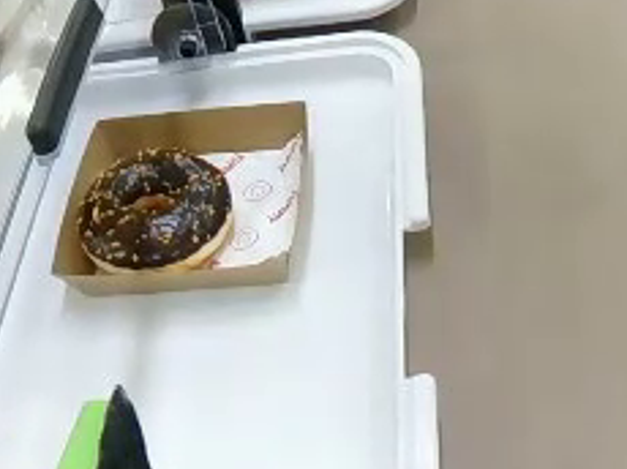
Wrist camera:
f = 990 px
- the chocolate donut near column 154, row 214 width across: 9.2 cm
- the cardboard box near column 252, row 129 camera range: 62.8 cm
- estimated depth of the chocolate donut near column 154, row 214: 56.9 cm
